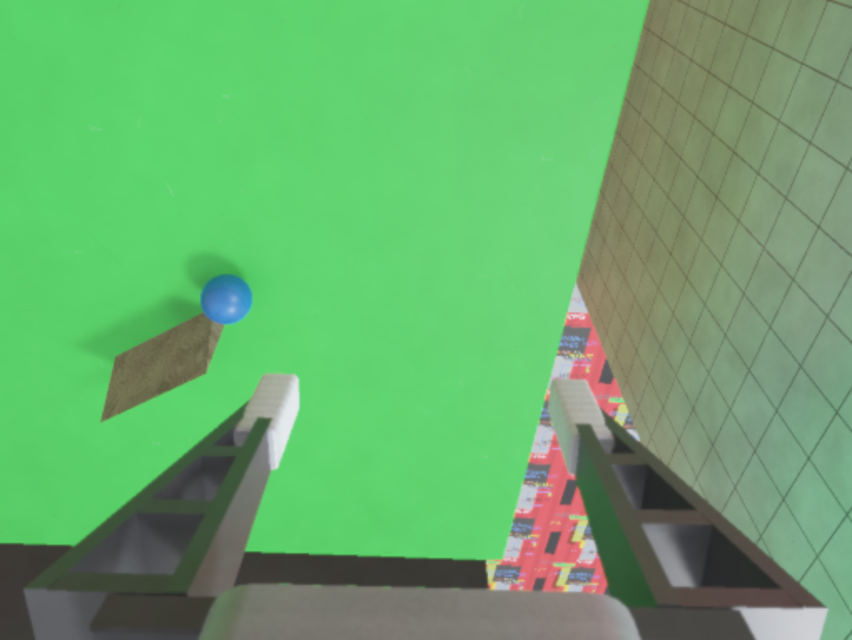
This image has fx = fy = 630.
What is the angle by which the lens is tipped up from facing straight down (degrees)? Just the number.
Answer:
38
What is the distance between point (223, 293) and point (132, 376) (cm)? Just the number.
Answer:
12
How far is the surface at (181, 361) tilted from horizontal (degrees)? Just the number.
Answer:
75
